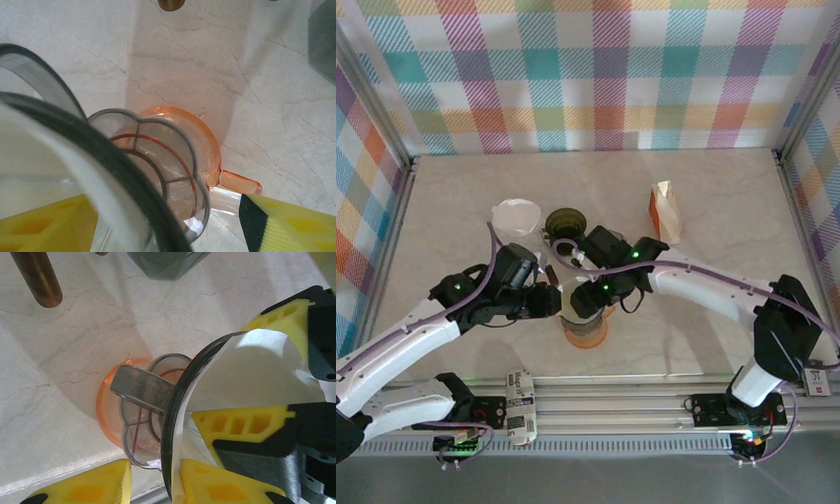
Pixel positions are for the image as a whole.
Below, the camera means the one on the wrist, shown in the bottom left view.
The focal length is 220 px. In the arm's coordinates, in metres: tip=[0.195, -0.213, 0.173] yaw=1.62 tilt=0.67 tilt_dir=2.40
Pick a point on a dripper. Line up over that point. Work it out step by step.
Dripper: pixel (146, 392)
Where the gripper would land: (155, 470)
Gap right in the picture ≈ -0.001 m
Gap up in the picture ≈ 0.033 m
Picture right, in the arm's axes = (cos(yaw), sin(yaw)) = (cos(1.62), sin(1.62)) = (-0.049, 0.999)
Picture up, in the arm's axes = (-sin(yaw), cos(yaw)) = (-0.999, -0.049)
Move = gap right × picture right + gap up × picture up = -0.001 × (-0.049, 0.999) + 0.033 × (-0.999, -0.049) = (-0.033, -0.003) m
Goal = tip + move = (0.195, -0.213) + (-0.033, -0.003) = (0.162, -0.216) m
Distance to move = √((-0.033)² + (-0.003)²) = 0.033 m
Lined up before the move (within 0.02 m)? 0.033 ≥ 0.02, so no
